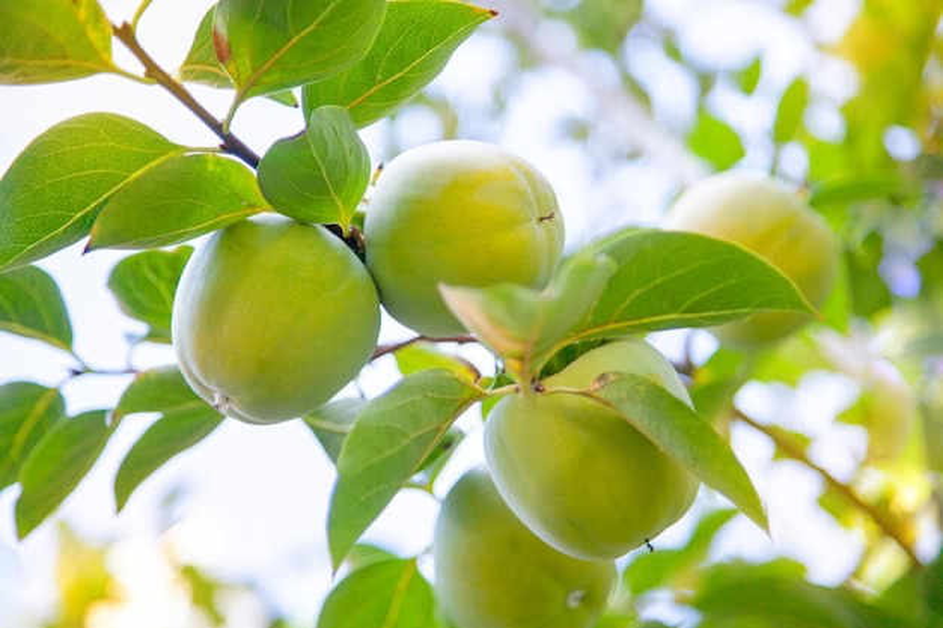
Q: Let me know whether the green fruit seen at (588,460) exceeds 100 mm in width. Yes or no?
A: no
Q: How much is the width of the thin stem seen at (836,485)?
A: Close to 4 mm.
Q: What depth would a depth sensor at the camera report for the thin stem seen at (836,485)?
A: It's roughly 687 mm from the lens.
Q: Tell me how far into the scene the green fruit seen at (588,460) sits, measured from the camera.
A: Looks like 433 mm.
